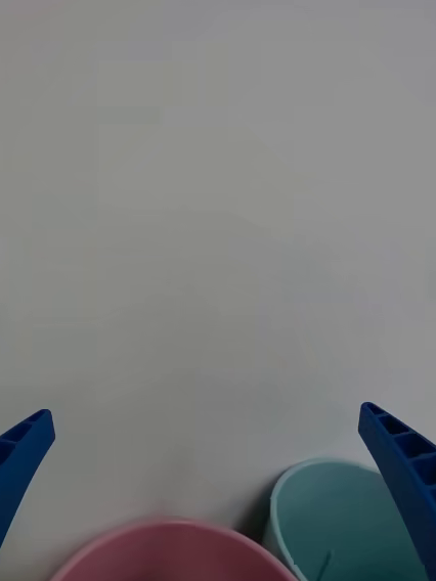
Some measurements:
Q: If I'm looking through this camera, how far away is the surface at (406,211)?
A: 31.4 cm
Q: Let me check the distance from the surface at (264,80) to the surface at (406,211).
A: 15.3 cm
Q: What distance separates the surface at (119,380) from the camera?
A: 22.0 cm
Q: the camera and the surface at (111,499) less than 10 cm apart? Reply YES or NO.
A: NO
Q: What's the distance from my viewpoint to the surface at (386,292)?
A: 32.3 cm
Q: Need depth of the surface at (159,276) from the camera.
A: 22.0 cm
